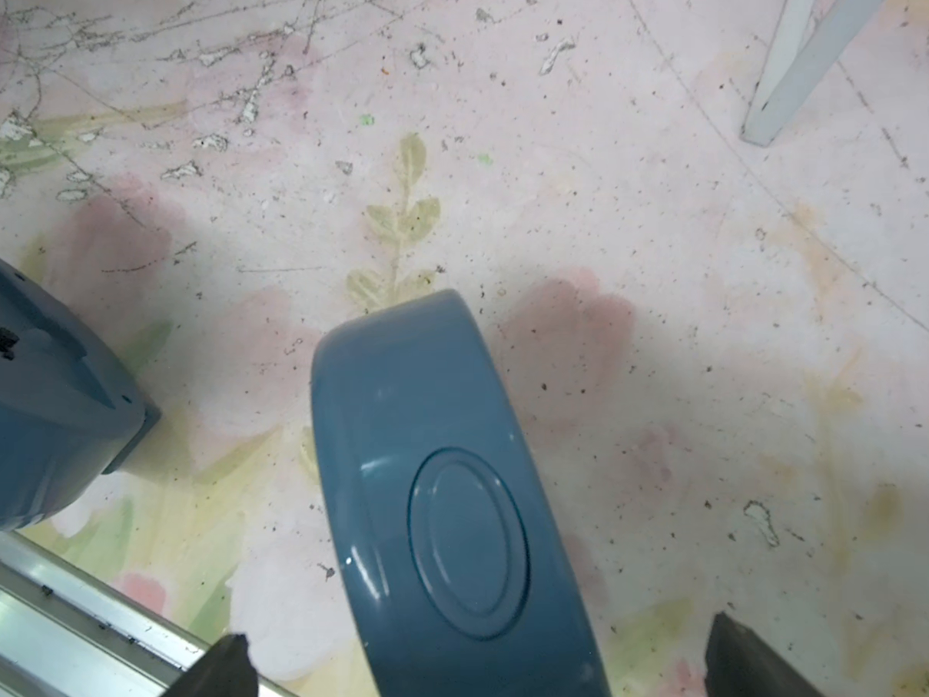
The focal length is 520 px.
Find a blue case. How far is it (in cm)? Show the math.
Pixel: (456, 571)
Endpoints: (348, 593), (554, 524)
Size in the image = sqrt((554 - 348)**2 + (593 - 524)**2) = 217 px
Real size ~ 3.8 cm
Distance = focal length * real size / size in the image = 520 * 3.8 / 217 = 9.1 cm
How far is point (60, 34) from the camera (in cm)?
27.3
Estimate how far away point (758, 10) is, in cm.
24.8
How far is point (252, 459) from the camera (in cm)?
22.5
